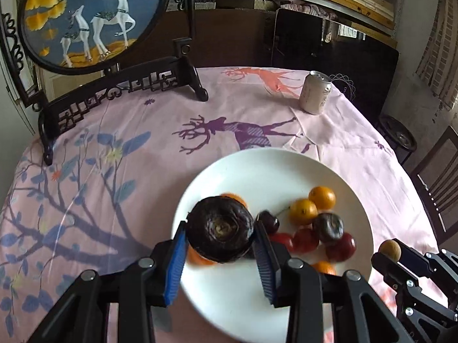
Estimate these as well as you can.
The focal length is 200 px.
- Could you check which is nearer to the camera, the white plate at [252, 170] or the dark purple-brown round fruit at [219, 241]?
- The dark purple-brown round fruit
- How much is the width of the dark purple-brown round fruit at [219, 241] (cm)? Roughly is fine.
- 4 centimeters
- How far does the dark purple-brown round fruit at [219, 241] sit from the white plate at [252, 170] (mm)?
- 183 millimeters
